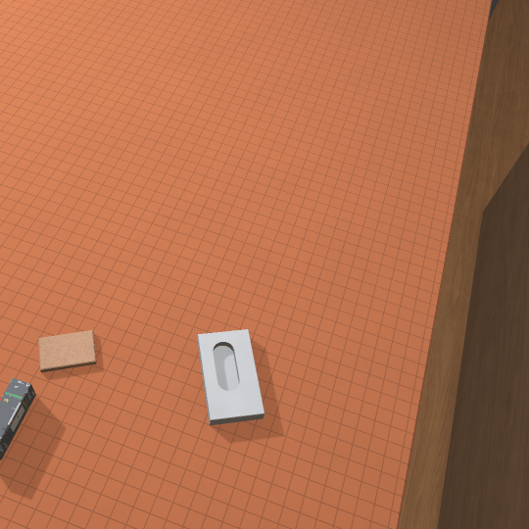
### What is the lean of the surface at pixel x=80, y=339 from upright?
90°

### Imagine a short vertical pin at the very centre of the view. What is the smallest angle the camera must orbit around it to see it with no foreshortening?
55°

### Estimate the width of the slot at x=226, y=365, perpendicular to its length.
2.1 centimetres

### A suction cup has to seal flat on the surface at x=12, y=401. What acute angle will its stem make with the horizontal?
90°

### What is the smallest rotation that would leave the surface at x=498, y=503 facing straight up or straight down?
90°

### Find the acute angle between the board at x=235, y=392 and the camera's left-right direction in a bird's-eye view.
79°

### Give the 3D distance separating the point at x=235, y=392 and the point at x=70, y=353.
16.2 centimetres

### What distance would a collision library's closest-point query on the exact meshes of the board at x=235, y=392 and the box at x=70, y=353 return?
9.9 centimetres

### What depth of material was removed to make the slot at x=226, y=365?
0.8 centimetres

